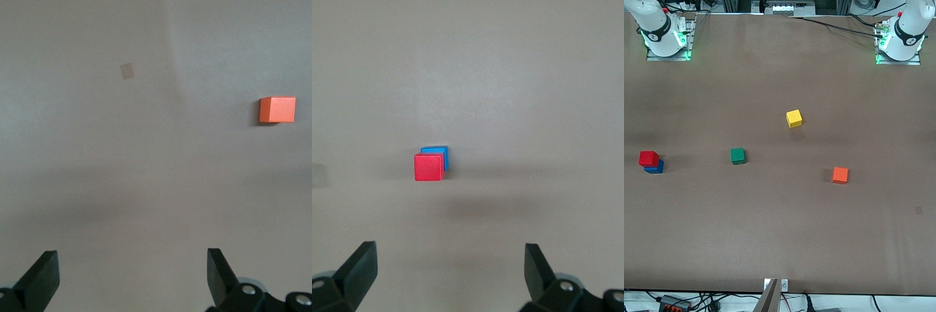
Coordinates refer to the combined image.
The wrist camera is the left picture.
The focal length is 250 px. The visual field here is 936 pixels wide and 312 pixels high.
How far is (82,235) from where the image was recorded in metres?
0.579

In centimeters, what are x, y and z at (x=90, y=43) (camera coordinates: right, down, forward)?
(-13.6, -23.0, 51.4)

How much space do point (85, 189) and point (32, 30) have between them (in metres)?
0.350

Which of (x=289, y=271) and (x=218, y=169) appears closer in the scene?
(x=218, y=169)

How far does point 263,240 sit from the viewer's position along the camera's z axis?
1.919 feet

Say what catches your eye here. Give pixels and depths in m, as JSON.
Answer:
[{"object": "orange cube", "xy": [278, 109], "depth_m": 0.493}]

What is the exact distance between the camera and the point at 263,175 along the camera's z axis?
56.1 centimetres

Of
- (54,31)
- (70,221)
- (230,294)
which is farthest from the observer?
(70,221)

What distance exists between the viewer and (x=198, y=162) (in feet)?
1.821

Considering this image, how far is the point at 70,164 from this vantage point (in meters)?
0.553

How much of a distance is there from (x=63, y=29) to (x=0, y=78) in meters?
0.171

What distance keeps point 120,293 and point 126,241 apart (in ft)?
0.447

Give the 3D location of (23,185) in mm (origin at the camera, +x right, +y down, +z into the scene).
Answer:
(-301, 68, 560)

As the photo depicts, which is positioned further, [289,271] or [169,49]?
[289,271]

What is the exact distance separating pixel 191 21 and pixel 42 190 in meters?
0.482

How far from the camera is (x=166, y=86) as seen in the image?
0.529 meters

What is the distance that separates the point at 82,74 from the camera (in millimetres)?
523

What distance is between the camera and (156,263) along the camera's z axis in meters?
0.592
